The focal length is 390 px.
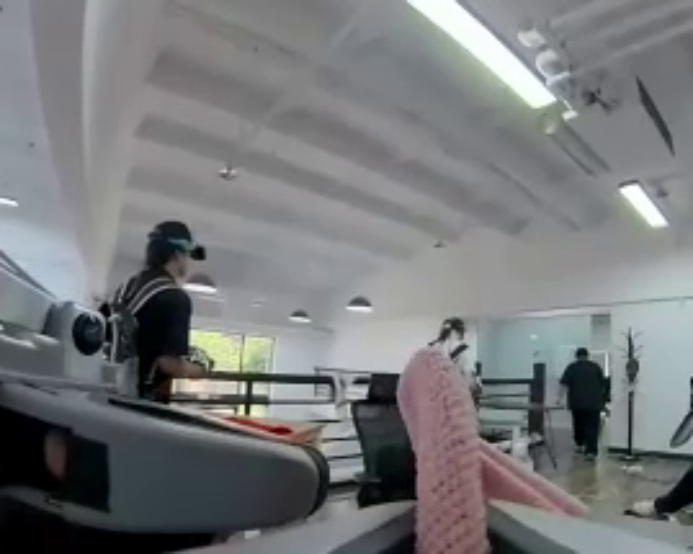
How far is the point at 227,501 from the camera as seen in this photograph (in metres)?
0.097

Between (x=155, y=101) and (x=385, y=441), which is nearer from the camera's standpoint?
(x=385, y=441)

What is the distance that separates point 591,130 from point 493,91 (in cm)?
93.3

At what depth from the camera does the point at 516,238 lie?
583.2 centimetres

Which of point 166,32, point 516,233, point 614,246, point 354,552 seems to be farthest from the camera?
point 516,233

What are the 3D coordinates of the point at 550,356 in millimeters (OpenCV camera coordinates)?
(3049, 1216, 5243)

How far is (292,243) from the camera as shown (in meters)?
6.322

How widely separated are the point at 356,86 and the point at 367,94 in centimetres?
12.5

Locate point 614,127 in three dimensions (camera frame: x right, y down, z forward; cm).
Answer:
(191.6, -117.5, 234.7)

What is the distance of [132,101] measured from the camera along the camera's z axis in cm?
370.4

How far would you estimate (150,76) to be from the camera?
3.354 metres

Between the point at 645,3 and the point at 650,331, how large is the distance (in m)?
4.501

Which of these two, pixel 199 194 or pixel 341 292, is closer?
pixel 199 194

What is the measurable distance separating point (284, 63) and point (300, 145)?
1.461m

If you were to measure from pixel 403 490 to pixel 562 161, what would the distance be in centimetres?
378.7

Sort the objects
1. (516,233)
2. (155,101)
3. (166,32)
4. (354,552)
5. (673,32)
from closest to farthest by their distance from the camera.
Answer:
(354,552), (673,32), (166,32), (155,101), (516,233)

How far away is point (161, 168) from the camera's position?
4.889 m

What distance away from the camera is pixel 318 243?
20.813ft

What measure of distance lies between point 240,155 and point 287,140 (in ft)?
2.013

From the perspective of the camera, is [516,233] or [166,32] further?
[516,233]

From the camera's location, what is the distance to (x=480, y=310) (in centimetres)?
575.2

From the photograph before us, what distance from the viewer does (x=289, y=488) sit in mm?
106

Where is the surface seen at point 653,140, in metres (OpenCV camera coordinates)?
(2.320, -1.150, 2.353)
